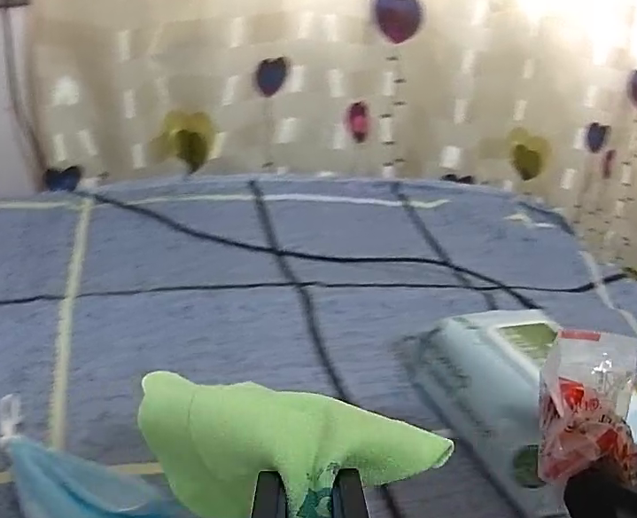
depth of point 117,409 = 28.5 centimetres.
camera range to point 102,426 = 27.2 centimetres.
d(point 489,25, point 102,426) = 56.7 centimetres.
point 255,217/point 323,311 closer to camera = Point 323,311.
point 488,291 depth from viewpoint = 47.7 centimetres.
